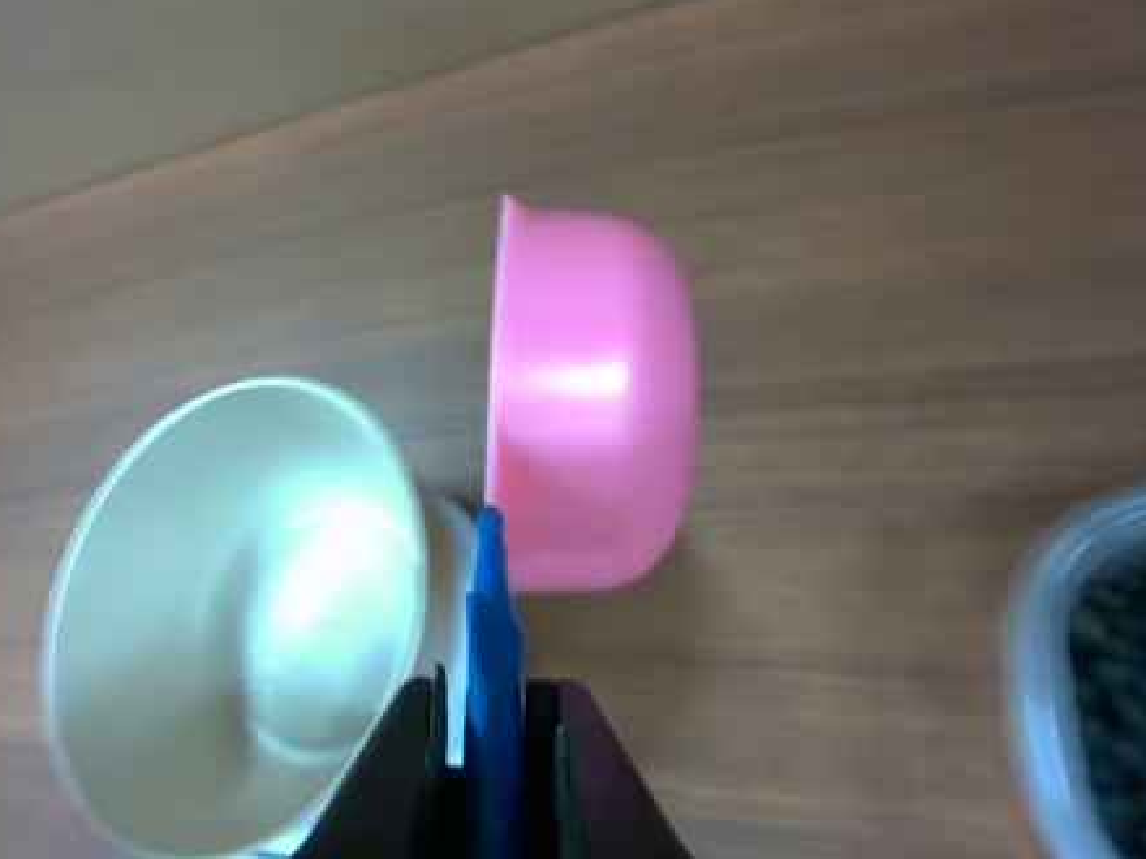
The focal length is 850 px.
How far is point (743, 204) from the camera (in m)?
0.38
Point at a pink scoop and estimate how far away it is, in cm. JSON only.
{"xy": [592, 430], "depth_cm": 12.7}
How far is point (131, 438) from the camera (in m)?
0.50
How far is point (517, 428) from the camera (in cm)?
12.7
